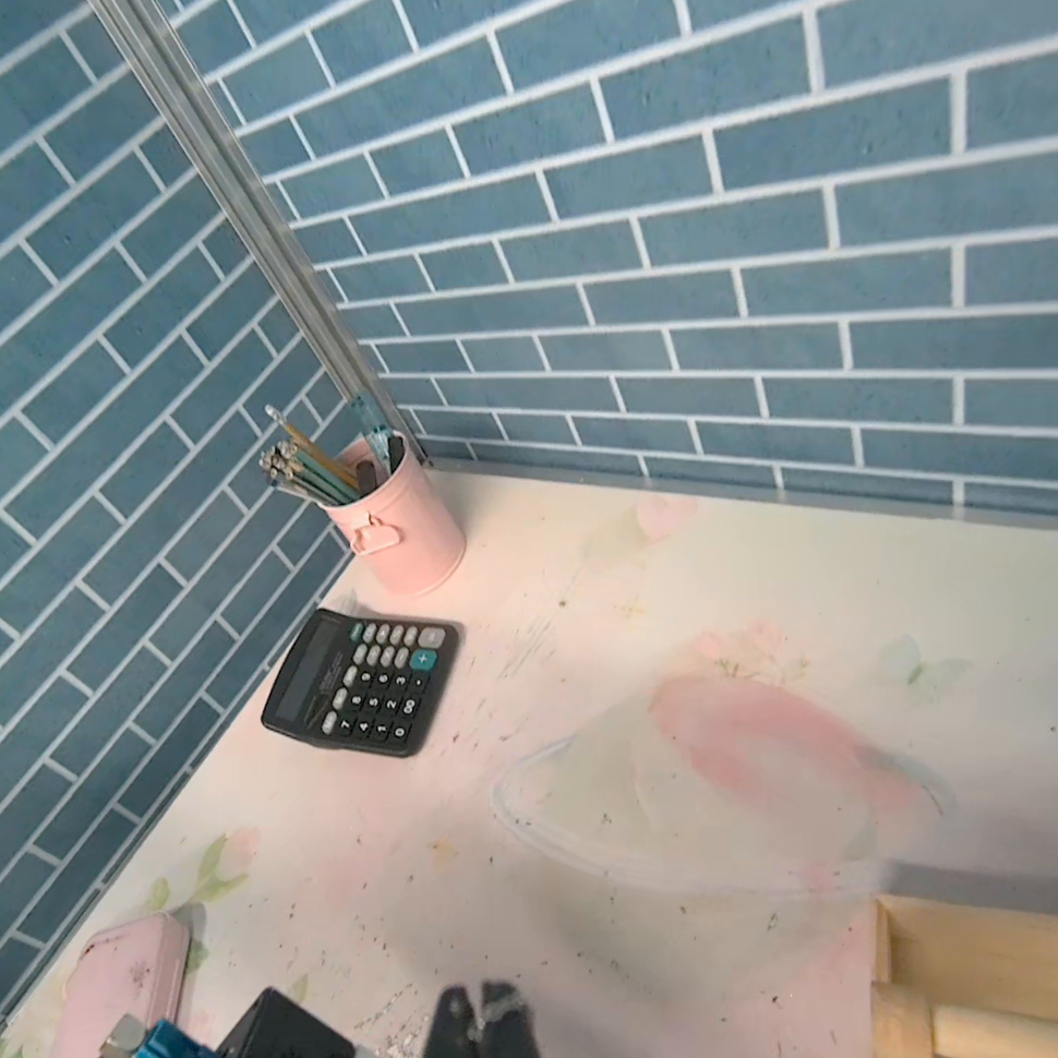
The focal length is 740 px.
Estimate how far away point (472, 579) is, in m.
0.68
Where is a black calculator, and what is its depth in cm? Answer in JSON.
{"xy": [361, 674], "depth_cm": 62.8}
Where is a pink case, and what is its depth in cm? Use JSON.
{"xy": [129, 970], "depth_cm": 53.8}
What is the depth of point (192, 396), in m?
0.69
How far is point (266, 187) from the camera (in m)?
0.67
